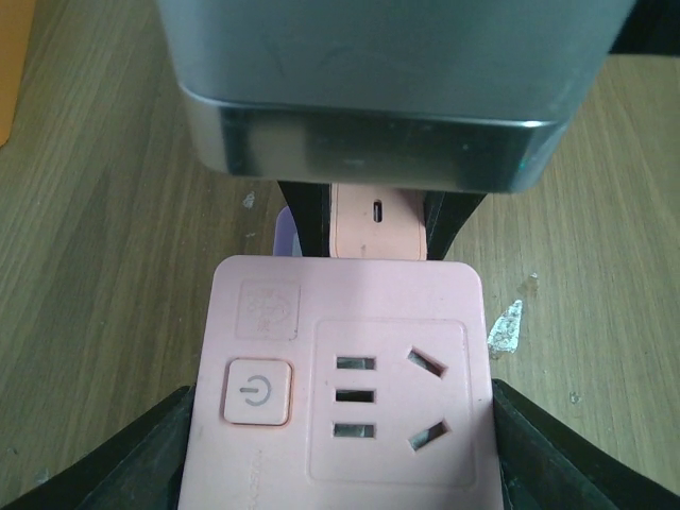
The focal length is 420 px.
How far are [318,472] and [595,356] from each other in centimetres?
16.3

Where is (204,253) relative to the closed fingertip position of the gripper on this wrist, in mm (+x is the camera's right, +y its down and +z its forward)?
(-63, -37, 97)

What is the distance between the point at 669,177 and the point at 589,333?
109mm

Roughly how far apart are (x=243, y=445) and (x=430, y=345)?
0.041m

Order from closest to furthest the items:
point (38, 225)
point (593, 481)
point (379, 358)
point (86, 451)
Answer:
point (593, 481) < point (379, 358) < point (86, 451) < point (38, 225)

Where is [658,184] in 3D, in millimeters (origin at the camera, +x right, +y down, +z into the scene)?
(174, -41, 224)

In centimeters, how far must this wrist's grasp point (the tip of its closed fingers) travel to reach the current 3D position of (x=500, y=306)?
12.3

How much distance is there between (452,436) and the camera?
7.1cm

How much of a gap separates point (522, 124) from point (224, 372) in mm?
68

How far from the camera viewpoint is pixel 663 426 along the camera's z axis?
0.177 metres

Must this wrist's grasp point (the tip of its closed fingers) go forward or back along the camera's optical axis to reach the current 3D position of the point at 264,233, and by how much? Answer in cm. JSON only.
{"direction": "forward", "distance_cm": 10.3}

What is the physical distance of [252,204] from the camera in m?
0.204

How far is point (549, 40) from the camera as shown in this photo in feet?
0.112

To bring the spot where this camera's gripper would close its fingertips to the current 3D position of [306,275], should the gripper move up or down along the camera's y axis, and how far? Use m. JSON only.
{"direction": "up", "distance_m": 0.031}

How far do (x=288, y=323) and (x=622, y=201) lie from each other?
8.38 inches

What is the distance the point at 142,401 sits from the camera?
168 millimetres

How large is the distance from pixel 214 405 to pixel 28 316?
0.481 feet

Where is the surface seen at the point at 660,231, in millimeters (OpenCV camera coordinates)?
(167, -15, 213)

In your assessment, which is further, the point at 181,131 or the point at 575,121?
the point at 575,121

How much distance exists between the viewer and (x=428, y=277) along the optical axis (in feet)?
0.294

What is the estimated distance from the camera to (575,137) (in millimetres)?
232

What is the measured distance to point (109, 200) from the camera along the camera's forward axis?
0.655 feet

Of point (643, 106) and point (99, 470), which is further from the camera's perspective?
point (643, 106)

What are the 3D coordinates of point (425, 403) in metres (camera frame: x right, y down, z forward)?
(0.017, 0.028, 0.080)

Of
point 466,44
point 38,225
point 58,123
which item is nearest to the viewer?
point 466,44

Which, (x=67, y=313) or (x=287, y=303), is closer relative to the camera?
(x=287, y=303)

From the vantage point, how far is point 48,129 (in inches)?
8.36
